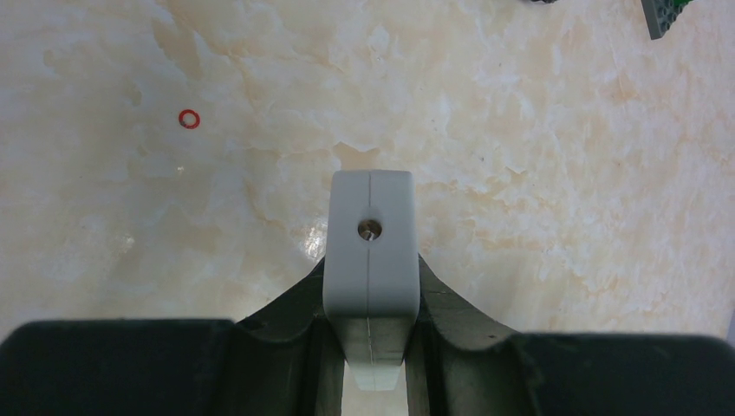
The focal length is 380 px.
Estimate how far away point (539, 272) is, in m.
0.341
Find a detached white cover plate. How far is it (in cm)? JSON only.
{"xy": [371, 268], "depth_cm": 8.2}
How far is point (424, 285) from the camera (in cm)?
10.1
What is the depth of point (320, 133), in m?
0.216
